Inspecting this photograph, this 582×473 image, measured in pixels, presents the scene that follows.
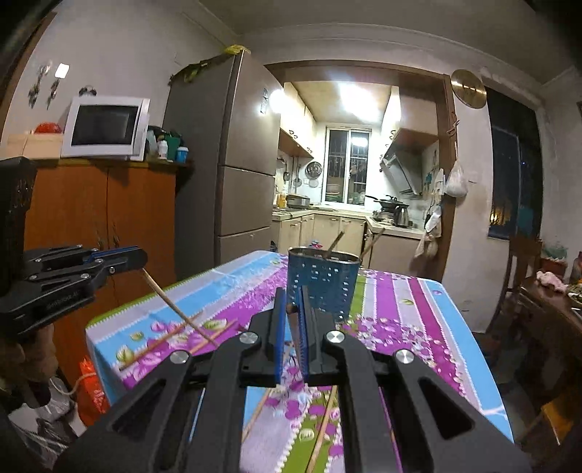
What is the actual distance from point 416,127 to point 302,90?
154.2 cm

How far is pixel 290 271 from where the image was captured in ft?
1.563

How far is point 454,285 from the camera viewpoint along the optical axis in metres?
1.352

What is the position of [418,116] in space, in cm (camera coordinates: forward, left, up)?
(147.3, -107.3, 105.7)

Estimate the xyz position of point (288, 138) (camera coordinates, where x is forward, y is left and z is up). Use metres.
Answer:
(2.420, 0.042, 1.198)

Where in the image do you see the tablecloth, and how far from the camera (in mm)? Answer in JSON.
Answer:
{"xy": [396, 309], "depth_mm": 517}

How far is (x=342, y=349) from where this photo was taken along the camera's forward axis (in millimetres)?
69

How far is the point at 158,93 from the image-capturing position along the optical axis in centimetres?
104.0

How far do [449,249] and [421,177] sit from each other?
111.7 centimetres

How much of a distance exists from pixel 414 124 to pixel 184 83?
5.873 ft

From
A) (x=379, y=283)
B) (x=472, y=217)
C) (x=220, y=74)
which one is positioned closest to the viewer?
(x=379, y=283)

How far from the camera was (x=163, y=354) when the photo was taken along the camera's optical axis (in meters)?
0.293

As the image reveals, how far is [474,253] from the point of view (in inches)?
50.24

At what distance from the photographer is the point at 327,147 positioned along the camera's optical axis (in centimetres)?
362.4

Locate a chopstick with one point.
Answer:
(290, 310)

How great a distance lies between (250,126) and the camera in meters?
1.120

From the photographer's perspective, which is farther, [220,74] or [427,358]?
[220,74]

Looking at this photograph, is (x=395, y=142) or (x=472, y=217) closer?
(x=472, y=217)

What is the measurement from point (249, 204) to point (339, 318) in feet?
3.178
